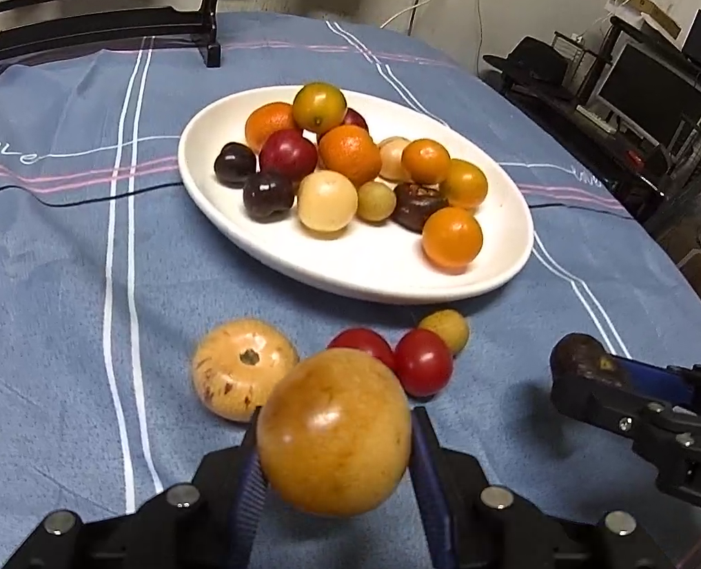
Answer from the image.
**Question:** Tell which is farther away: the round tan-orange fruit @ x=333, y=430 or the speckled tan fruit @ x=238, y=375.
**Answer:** speckled tan fruit

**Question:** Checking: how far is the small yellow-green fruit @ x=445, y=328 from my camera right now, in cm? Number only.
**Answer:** 21.2

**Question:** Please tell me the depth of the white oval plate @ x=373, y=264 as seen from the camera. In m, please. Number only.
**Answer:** 0.254

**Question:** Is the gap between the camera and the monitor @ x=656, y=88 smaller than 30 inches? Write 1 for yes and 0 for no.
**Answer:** 0

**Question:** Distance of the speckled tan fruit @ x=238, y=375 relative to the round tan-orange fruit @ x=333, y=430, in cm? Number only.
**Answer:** 7.7

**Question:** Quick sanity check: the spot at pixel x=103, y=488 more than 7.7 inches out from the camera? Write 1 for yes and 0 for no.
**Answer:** 0

